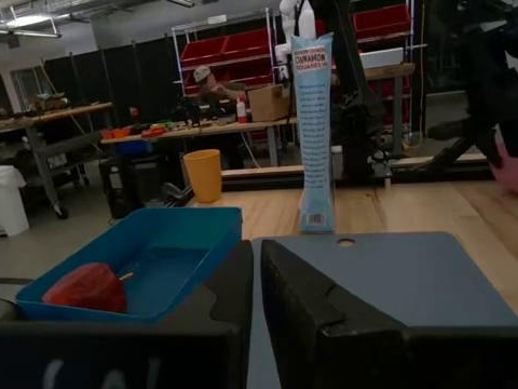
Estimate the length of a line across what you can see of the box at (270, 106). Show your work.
Physical span ≈ 25.2 cm
Edge pixels: (266, 87), (273, 120)
Apparent span = sqrt((273 - 266)^2 + (120 - 87)^2) = 34 px
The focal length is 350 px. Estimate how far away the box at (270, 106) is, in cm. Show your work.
Depth = focal length * physical span / apparent span = 350 * 25.2 / 34 = 259.4 cm
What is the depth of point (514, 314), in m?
0.323
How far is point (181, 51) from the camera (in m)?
4.601
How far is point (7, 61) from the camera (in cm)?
498.1
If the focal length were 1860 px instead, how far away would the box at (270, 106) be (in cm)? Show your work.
Depth = focal length * physical span / apparent span = 1860 * 25.2 / 34 = 1378.6 cm
